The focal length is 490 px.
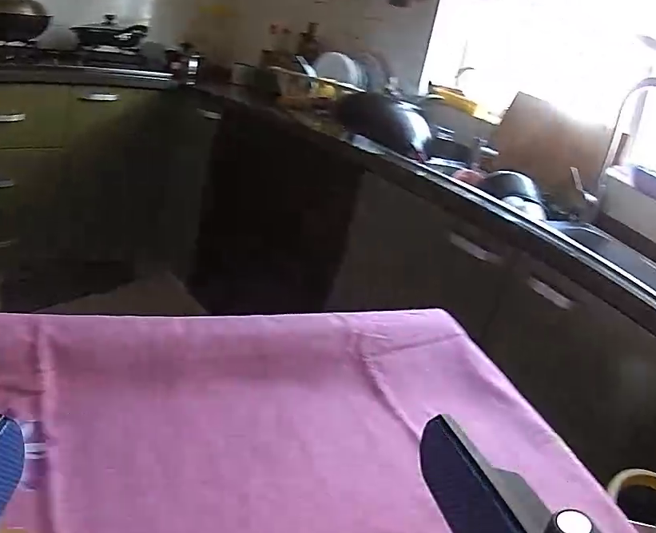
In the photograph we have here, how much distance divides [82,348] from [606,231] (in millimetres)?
1255

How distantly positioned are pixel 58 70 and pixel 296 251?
0.925 meters

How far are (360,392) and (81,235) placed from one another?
148.8 centimetres

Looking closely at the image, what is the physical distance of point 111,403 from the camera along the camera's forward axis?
28.7 cm

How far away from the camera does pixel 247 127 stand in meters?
1.344

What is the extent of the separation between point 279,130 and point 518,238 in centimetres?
69.3

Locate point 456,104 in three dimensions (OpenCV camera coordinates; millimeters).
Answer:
(417, -498, 1446)

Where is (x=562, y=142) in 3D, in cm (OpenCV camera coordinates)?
(64.6, -32.8, 119.2)

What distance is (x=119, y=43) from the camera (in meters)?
1.543

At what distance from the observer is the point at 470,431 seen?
385 mm

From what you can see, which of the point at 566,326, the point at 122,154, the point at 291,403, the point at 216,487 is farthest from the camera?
the point at 122,154

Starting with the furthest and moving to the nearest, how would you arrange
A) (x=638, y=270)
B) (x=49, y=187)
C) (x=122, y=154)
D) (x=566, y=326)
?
1. (x=122, y=154)
2. (x=49, y=187)
3. (x=638, y=270)
4. (x=566, y=326)

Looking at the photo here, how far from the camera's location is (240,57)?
202.8cm

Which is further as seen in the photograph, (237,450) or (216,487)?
(237,450)

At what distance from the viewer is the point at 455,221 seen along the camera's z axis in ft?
3.029

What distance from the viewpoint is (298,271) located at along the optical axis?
1.258 metres

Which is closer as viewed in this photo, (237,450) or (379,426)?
(237,450)

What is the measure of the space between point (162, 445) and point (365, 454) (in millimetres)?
139

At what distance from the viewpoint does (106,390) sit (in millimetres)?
293

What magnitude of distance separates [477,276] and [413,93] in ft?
2.929

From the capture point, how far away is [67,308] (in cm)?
144.5

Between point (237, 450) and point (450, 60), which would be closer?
point (237, 450)

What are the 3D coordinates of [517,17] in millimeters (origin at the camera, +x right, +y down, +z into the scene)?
(642, -777, 1349)
